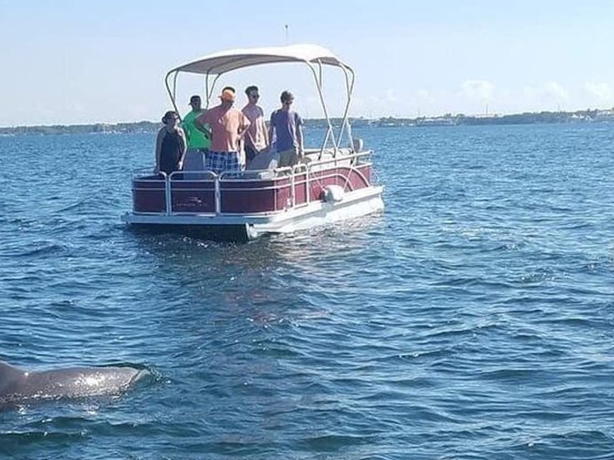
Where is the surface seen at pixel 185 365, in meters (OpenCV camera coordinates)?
(-1.25, 1.40, 10.84)

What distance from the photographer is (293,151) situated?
69.5 feet

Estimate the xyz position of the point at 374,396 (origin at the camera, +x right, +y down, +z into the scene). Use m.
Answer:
(0.63, 1.54, 9.70)

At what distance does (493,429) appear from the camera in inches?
343

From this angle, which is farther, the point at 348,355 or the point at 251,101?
the point at 251,101

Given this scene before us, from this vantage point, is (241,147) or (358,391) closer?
(358,391)

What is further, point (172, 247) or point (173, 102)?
point (173, 102)

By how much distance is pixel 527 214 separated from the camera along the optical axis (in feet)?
83.7

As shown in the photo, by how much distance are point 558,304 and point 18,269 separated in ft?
29.9

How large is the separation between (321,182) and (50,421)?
1396 centimetres

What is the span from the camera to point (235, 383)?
10216 millimetres

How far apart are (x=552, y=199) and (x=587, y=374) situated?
20.6m

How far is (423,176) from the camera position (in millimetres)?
46026

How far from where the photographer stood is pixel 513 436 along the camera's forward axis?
8.51 m

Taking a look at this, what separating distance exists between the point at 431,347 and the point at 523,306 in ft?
8.48

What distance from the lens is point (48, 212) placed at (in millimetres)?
29409

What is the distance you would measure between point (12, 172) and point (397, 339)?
50513 mm

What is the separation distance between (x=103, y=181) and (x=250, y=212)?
28.3m

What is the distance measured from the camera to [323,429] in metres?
8.82

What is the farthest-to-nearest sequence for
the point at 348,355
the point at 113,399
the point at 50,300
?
1. the point at 50,300
2. the point at 348,355
3. the point at 113,399

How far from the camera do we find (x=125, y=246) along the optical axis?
19915mm

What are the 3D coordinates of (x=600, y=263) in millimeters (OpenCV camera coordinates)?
(4743, 547, 16836)

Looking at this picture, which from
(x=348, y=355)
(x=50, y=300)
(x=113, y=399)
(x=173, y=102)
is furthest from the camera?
(x=173, y=102)
